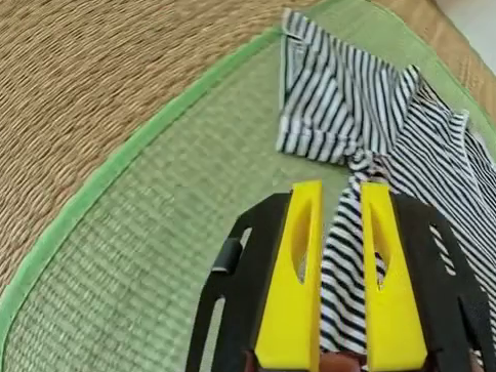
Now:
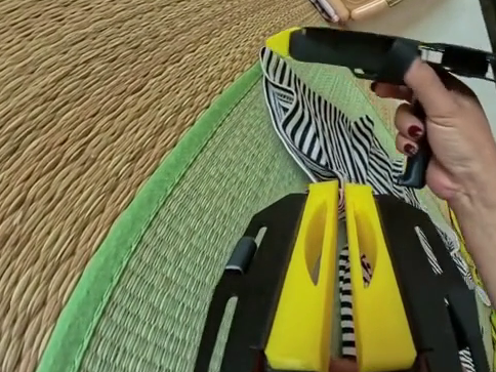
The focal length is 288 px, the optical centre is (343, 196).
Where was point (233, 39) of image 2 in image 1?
[255, 8]
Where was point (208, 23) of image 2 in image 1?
out of view
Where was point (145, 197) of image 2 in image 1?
[150, 128]
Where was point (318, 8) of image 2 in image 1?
out of view
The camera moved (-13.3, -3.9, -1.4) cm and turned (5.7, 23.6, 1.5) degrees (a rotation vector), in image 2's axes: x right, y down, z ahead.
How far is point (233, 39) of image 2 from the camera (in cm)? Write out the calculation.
Same point in image 1: (255, 8)
Lens distortion: too large to triangulate
Depth by eye ≈ 30.5 cm
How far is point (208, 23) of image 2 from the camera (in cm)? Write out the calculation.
Same point in image 1: out of view, so can't triangulate
Depth by eye ≈ 27.5 cm
